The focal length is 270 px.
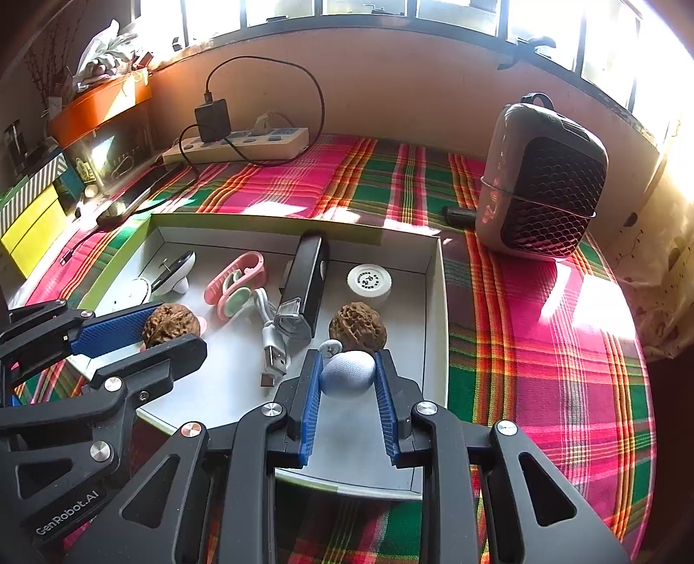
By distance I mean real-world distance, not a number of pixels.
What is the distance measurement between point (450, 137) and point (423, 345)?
0.359 m

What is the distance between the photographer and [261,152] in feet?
1.033

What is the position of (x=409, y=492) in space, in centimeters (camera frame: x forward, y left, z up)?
(9.9, -3.1, -9.7)

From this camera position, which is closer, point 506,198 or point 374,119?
point 506,198

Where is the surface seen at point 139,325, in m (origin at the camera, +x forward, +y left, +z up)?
(0.102, 0.101, -0.017)

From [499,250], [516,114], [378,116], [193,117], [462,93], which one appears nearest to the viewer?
[516,114]

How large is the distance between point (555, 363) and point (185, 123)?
67.6 centimetres

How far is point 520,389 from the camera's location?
13.1 centimetres

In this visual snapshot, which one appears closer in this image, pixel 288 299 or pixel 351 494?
pixel 351 494

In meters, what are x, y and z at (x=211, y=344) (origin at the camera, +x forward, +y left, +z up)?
(0.150, 0.084, -0.034)

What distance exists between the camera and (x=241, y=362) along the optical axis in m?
0.144

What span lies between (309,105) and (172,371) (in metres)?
0.433

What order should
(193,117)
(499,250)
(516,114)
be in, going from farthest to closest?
(193,117)
(499,250)
(516,114)

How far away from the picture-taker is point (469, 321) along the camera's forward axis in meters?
0.164

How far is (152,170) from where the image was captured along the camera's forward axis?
332mm

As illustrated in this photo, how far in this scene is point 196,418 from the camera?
12.1 cm

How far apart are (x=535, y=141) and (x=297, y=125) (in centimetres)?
38.4

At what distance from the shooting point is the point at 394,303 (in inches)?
6.68

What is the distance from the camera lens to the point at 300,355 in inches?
5.80

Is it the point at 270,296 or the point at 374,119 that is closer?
the point at 270,296

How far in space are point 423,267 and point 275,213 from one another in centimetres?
14.1

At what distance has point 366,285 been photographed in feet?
0.509

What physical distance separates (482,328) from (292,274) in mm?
127
